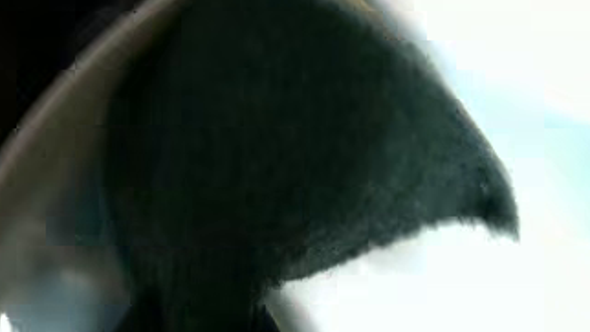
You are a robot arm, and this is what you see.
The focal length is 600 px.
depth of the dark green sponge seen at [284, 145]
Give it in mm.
99

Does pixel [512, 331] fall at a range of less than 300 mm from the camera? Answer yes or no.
yes

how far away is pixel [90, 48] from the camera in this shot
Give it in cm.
9.6

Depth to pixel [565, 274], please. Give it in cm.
14.7

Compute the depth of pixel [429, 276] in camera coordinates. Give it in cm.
13.4

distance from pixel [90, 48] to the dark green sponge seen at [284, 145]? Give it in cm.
3.7

